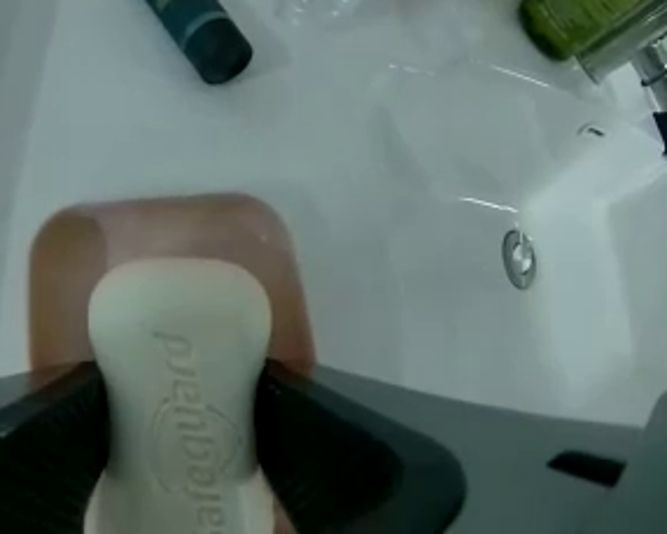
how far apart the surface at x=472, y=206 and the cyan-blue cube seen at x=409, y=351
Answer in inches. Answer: cyan-blue cube not visible
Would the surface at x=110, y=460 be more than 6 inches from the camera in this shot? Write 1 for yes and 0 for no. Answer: 0
